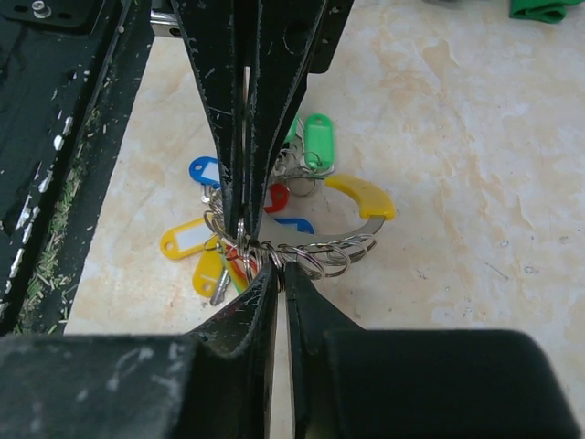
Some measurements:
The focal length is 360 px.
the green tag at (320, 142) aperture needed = 0.022 m
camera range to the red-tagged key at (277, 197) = 0.259 m
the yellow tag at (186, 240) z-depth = 0.248 m
